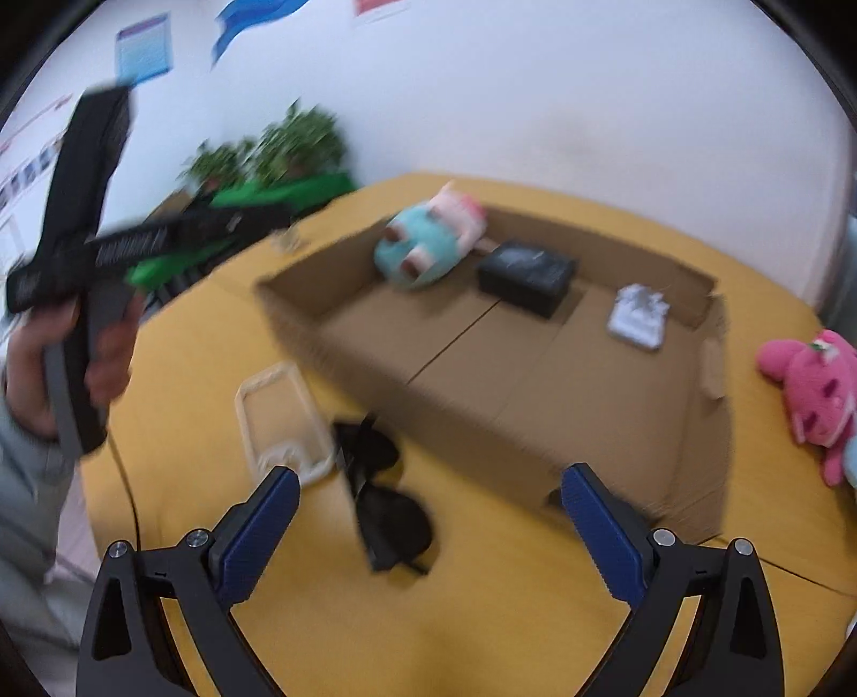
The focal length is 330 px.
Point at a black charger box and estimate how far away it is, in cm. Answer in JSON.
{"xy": [528, 276], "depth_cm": 35.0}
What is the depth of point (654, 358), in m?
0.306
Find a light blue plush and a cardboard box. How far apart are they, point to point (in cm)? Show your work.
Light blue plush: pixel (423, 231), depth ~ 35.8 cm
Cardboard box: pixel (513, 395), depth ~ 29.1 cm
Gap in the image plane ~ 20.3 cm
Depth gap = 35.8 - 29.1 = 6.7 cm
Total distance = sqrt(gap in the image plane**2 + depth gap**2) = sqrt(20.3**2 + 6.7**2) = 21.4 cm
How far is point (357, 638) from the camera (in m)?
0.162
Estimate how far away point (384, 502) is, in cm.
21.1
